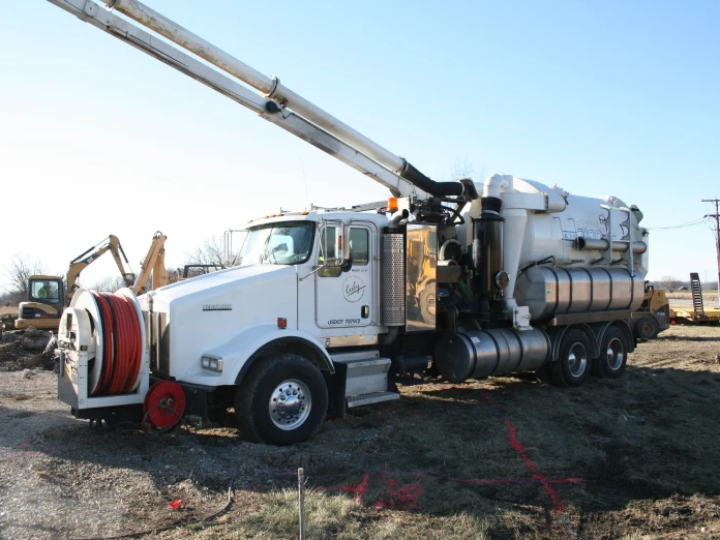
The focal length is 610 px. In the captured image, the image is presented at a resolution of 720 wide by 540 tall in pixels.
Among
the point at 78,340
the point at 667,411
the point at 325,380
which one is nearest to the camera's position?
the point at 78,340

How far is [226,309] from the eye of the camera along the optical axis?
7.35 metres

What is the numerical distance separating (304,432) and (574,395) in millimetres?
5825

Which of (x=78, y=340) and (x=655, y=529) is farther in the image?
(x=78, y=340)

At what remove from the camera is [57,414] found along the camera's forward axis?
339 inches

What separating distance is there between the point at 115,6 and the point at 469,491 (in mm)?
6984

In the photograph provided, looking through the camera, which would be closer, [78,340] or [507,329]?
[78,340]

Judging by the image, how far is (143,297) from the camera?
311 inches

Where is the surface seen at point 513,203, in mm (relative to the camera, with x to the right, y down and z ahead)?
(2760, -1198, 10860)

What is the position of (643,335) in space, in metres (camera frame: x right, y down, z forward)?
(9.80, 2.27, 20.85)

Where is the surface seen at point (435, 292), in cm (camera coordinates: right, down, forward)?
(113, 33, 909)

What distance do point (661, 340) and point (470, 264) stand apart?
13.7m

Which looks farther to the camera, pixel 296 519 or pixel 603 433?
pixel 603 433

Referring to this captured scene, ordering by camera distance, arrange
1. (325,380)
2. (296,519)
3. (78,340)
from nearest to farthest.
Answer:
(296,519), (78,340), (325,380)

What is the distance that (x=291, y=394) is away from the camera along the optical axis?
7.33 metres

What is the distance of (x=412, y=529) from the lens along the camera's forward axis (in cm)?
479

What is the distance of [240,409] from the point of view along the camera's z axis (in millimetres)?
7007

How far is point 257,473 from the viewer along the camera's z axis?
20.1 ft

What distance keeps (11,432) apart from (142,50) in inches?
199

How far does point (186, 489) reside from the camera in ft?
18.2

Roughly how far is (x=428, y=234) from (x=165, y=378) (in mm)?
4221

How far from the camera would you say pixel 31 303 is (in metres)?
20.0

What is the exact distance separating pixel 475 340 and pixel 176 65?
612 centimetres
